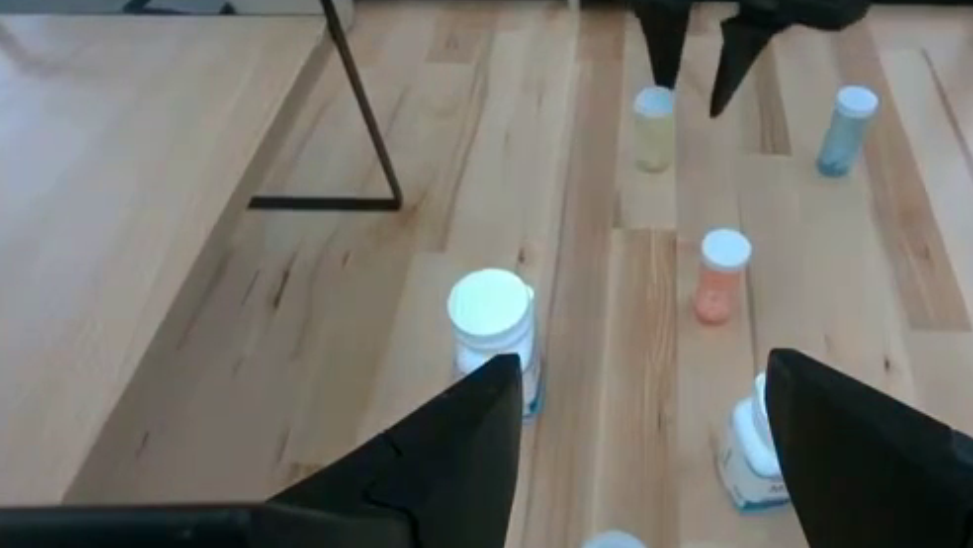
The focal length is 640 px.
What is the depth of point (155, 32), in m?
0.337
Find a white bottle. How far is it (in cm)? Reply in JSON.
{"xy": [491, 295], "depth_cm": 30.4}
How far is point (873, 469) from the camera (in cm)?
7.3
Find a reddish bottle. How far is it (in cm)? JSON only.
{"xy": [724, 246], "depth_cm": 34.8}
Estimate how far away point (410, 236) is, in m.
0.439
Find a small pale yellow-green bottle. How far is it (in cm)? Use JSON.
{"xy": [653, 103], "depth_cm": 42.4}
